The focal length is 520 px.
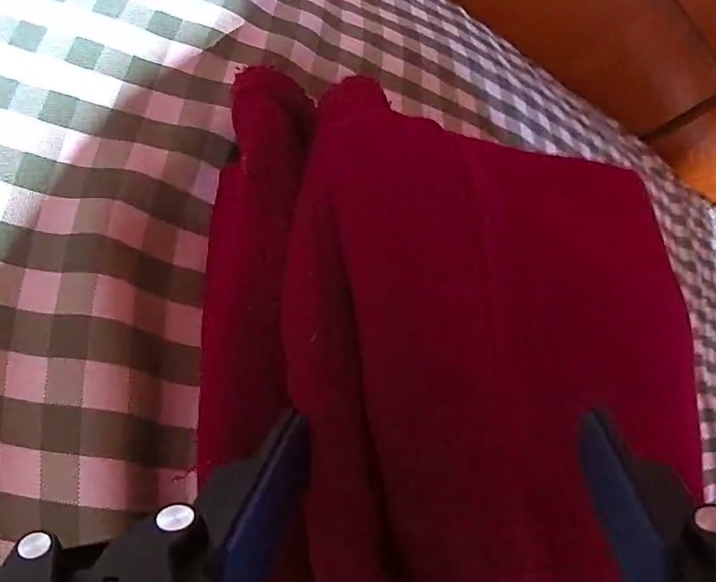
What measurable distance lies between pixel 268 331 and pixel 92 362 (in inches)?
2.31

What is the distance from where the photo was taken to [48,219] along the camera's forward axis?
156 mm

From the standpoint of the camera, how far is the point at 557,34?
467 mm

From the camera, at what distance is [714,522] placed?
6.4cm

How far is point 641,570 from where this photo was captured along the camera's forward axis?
7.0 centimetres

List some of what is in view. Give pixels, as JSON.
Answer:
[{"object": "dark red garment", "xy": [468, 317]}]

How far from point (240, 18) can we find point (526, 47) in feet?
1.199

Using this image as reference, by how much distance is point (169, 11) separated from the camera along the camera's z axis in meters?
0.208

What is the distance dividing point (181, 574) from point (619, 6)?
0.563 metres

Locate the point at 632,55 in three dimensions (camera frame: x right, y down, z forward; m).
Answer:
(0.296, -0.267, 0.480)

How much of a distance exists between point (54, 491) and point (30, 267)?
0.231 feet

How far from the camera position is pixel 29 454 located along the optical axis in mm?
126

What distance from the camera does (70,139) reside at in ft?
0.554

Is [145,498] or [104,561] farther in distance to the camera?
[145,498]

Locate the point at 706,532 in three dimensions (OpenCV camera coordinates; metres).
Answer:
(0.053, 0.039, 0.062)

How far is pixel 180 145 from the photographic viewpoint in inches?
7.70

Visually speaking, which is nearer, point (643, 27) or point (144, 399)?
point (144, 399)

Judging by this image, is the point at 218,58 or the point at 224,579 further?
the point at 218,58
